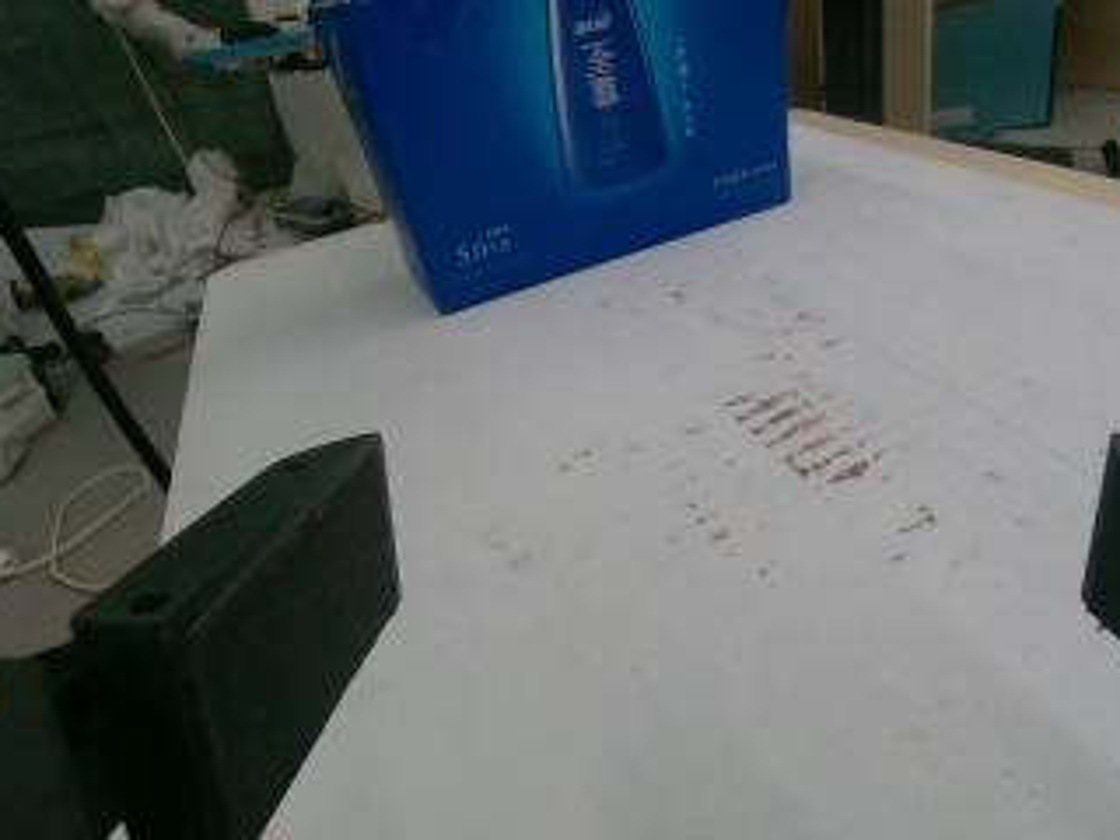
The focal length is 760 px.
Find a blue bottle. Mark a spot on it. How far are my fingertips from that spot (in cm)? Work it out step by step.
Where the fingertips would meet: at (731, 462), depth ~ 11.2 cm
Blue bottle: at (614, 134), depth ~ 43.7 cm
Forward = object depth - fingertip depth = 43.7 - 11.2 = 32.5 cm
Right of the fingertips ~ -4.2 cm
Down from the fingertips ~ -17.0 cm
Distance = sqrt(forward**2 + right**2 + down**2) = sqrt(32.5**2 + (-4.2)**2 + (-17.0)**2) = 36.9 cm
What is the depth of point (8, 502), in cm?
167.4
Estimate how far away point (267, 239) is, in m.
2.568
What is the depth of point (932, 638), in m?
0.207
